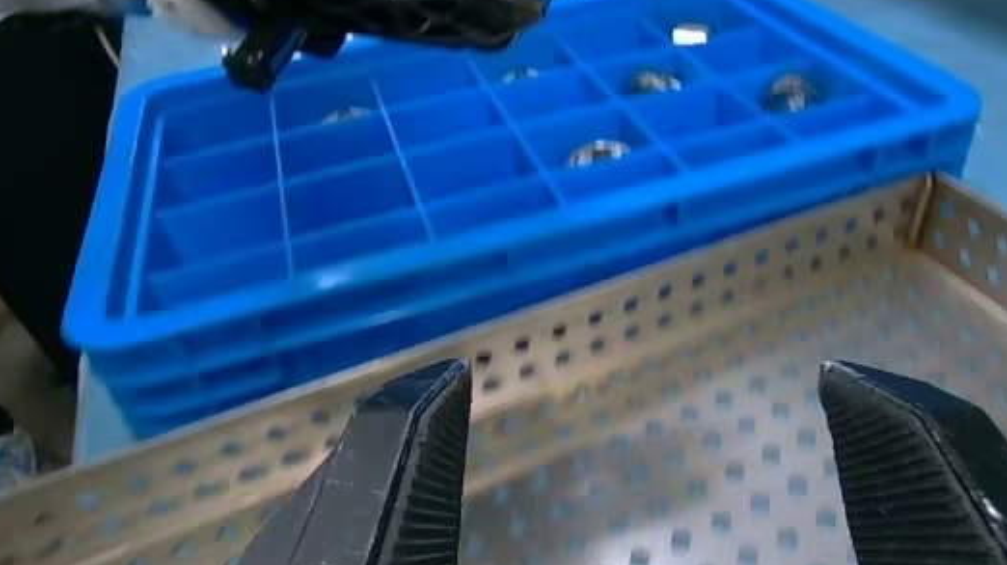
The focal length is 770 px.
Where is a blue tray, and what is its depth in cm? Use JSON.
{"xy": [529, 290], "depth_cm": 27.6}
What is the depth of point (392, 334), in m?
0.265
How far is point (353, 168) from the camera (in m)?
0.343
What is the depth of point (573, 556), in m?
0.234
